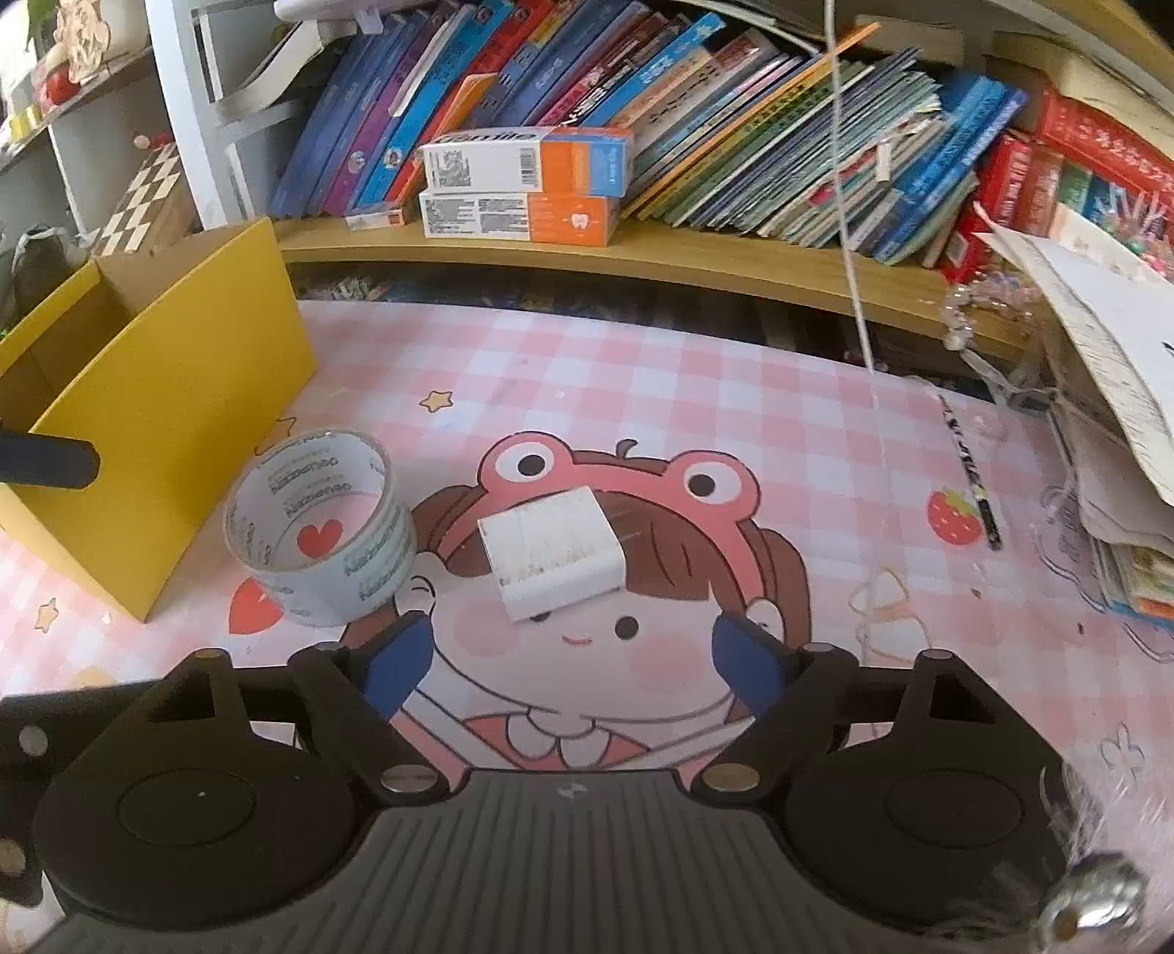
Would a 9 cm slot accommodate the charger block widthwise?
Yep
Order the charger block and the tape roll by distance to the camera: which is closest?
charger block
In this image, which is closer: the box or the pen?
box
